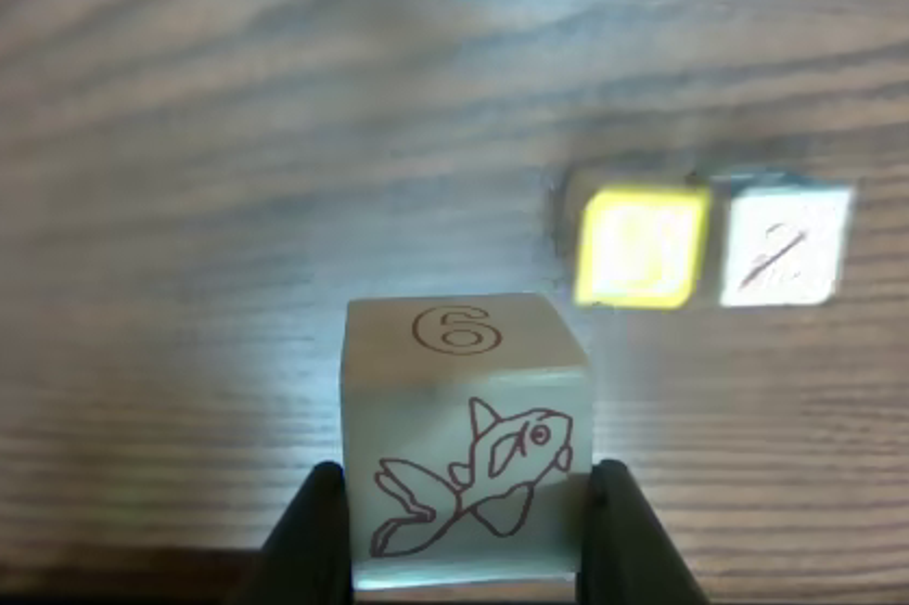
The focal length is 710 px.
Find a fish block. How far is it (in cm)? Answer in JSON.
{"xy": [465, 365], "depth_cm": 8.8}
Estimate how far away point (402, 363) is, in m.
0.090
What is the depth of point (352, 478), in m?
0.087
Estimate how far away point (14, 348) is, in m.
0.214
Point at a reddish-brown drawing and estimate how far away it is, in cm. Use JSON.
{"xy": [519, 449], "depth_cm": 8.7}
